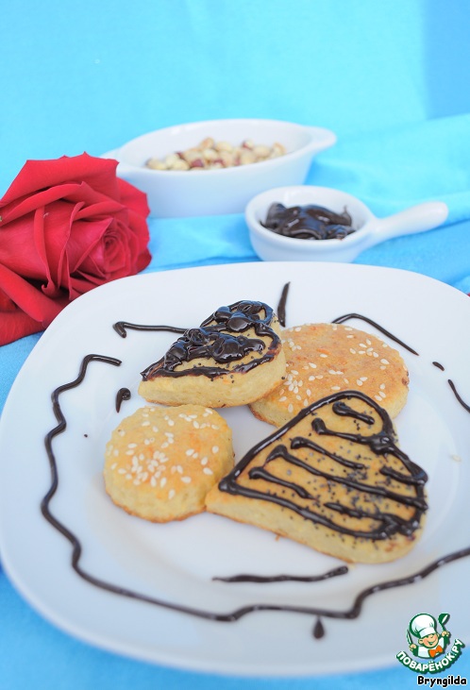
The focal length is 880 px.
1. As seen in the photo, which lies farther from the camera: the white ceramic dish at pixel (217, 181) or the spot at pixel (193, 531)?
The white ceramic dish at pixel (217, 181).
2. In terms of distance to the camera, which is greater: the spot at pixel (468, 343) or the spot at pixel (352, 166)?
The spot at pixel (352, 166).
3. Estimate, in the real 3D scene, the distance from the round biscuit at pixel (333, 371) to the white ceramic dish at pixel (217, 181). A rough figure will do. Write numbers in words.
Nineteen centimetres.
4. The round biscuit at pixel (333, 371) — depth? A rough figure will do. Write numbers in words.
Forty-two centimetres.
